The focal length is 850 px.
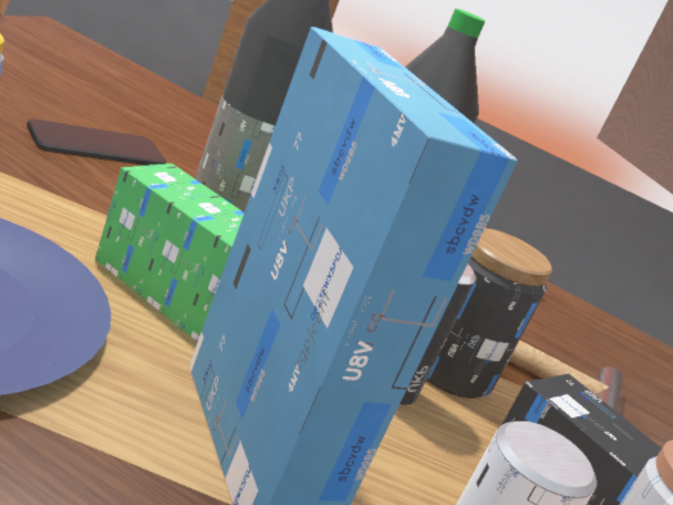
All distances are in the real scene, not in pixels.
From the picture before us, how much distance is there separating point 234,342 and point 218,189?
257 millimetres

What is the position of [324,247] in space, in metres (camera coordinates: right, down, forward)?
(-0.007, -0.003, 0.503)

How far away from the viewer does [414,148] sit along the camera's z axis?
43.1 centimetres

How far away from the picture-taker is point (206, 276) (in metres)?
0.701

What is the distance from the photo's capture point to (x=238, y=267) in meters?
0.620

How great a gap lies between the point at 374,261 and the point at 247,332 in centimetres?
16.7

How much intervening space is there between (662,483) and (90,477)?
37.3cm

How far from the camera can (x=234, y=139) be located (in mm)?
805

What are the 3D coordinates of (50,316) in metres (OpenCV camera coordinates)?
(-0.221, 0.050, 0.659)

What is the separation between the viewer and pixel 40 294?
68.2 centimetres

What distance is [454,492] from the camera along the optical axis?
26.12 inches

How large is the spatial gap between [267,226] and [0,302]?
0.231 metres

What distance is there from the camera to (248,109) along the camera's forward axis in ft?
2.597

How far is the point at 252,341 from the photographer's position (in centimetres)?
57.6

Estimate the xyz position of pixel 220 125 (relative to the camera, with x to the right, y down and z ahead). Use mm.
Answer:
(-111, -121, 814)

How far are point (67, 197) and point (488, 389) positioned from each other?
459mm

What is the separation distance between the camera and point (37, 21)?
137.5cm
